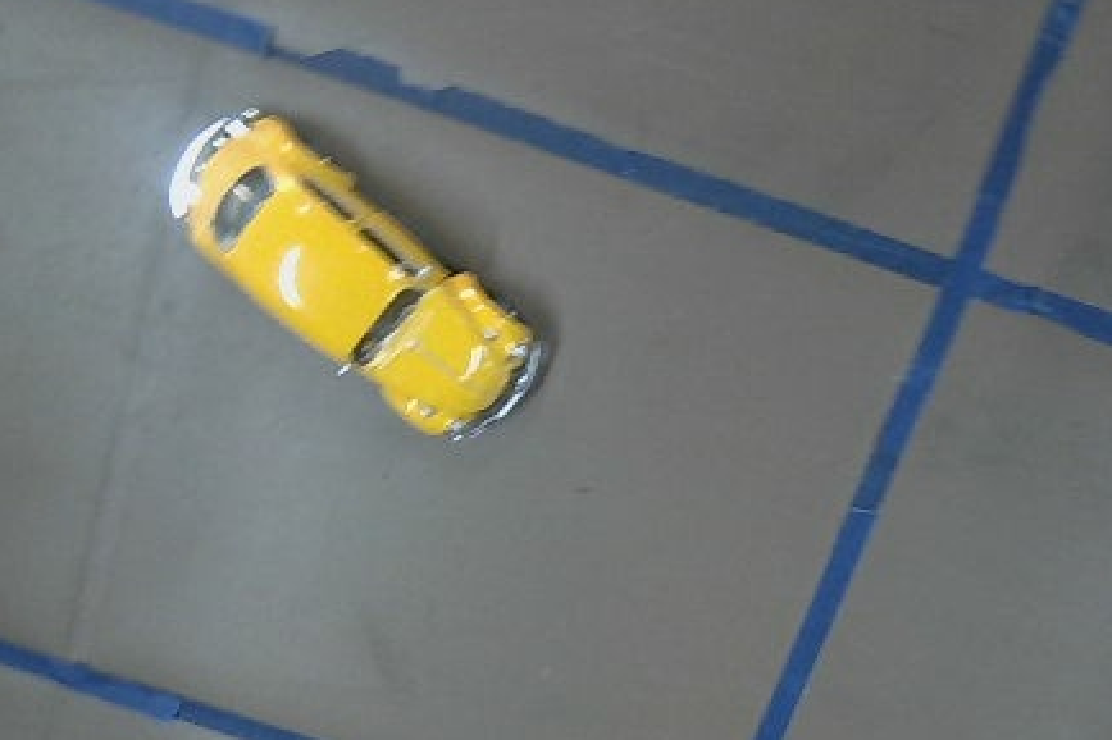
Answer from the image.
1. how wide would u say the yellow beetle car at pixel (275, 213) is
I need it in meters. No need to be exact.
Close to 0.05 m.
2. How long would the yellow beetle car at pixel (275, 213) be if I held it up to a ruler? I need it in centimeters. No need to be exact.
About 13 cm.
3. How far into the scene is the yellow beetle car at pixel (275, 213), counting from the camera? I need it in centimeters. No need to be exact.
About 35 cm from the camera.
